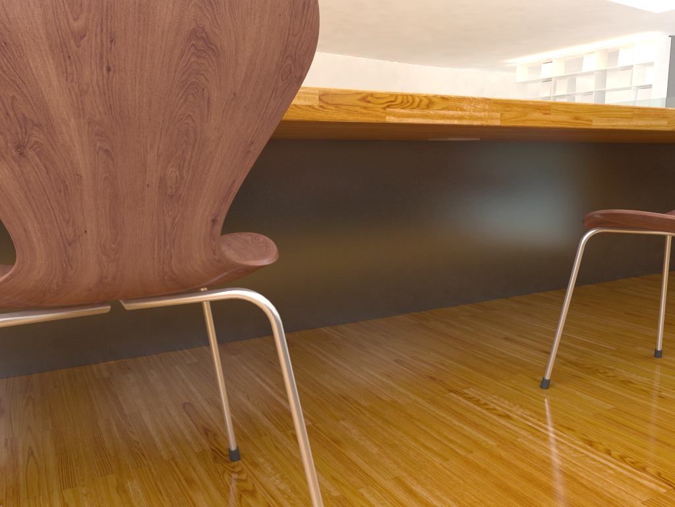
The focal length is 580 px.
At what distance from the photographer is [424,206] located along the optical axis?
1888mm

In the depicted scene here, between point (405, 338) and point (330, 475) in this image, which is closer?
point (330, 475)

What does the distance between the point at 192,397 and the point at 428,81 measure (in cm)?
1155

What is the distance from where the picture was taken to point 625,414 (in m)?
1.15

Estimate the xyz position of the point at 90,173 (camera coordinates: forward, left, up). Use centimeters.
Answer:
(51, 21, 7)

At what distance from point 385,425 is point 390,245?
2.68 ft

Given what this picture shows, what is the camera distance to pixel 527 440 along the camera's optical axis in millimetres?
1051

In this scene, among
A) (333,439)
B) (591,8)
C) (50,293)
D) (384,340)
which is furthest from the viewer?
(591,8)

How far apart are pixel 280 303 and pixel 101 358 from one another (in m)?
0.49

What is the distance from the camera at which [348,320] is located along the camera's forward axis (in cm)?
181

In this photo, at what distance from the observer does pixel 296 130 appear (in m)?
1.14

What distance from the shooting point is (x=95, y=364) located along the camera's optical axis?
1.46 meters

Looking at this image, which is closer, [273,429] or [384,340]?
[273,429]

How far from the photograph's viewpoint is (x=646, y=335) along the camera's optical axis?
166 cm

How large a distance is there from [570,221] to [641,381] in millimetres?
1016

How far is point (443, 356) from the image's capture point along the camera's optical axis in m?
1.50

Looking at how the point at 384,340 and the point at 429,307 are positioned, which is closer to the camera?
the point at 384,340

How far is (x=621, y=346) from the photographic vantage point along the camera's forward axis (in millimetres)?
1572

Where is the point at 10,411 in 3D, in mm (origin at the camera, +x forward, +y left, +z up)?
(1186, 663, -320)

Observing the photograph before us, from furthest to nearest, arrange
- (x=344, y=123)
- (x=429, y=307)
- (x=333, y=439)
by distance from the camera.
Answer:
1. (x=429, y=307)
2. (x=333, y=439)
3. (x=344, y=123)

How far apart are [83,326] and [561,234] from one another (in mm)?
1689

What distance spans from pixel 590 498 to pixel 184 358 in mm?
993

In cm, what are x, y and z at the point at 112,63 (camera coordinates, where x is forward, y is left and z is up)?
(49, 19, 16)
